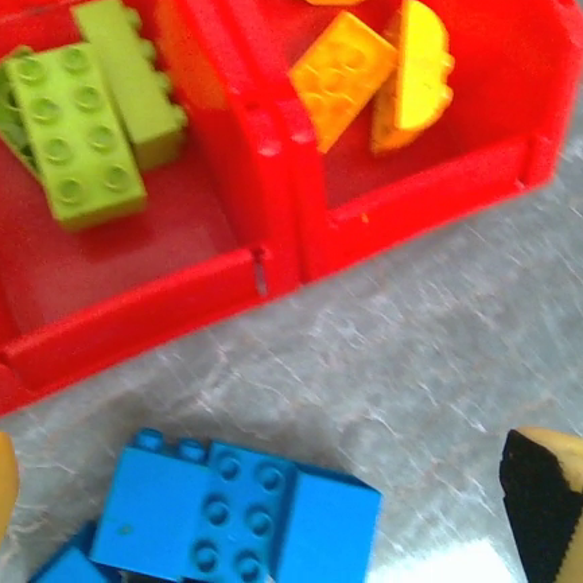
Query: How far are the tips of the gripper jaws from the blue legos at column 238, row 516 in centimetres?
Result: 11.6
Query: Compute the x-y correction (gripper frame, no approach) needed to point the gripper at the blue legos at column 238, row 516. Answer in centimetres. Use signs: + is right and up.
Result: -0.4, -9.6
